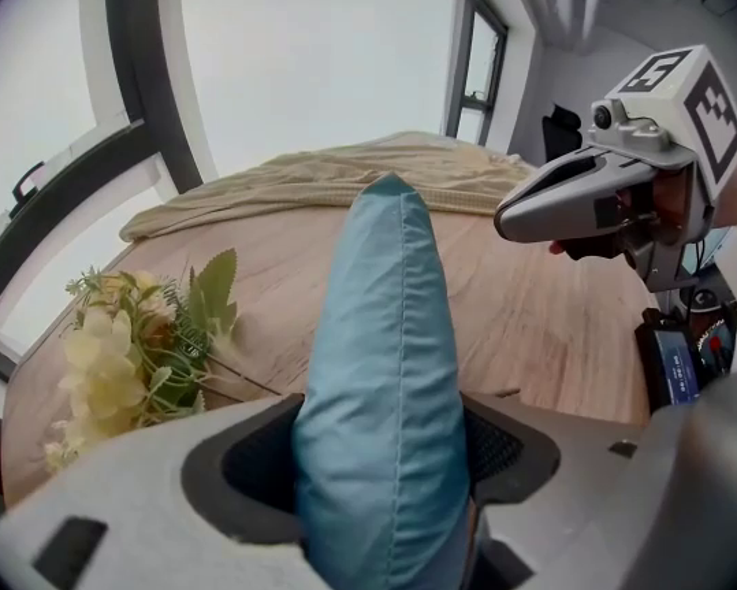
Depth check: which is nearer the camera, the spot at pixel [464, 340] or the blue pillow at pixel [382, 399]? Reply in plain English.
Depth-wise, of the spot at pixel [464, 340] and the blue pillow at pixel [382, 399], the nearer is the blue pillow at pixel [382, 399].
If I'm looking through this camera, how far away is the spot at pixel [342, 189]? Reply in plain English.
The distance from the camera to the spot at pixel [342, 189] is 25 cm.
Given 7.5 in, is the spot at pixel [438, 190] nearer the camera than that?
no
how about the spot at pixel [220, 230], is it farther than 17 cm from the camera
yes
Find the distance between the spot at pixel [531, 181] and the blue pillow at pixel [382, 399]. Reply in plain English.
A string stretched from the spot at pixel [531, 181] to the blue pillow at pixel [382, 399] would measure 18 cm.
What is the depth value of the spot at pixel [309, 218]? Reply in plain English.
Relative to the camera, the spot at pixel [309, 218] sits at a depth of 23 cm.
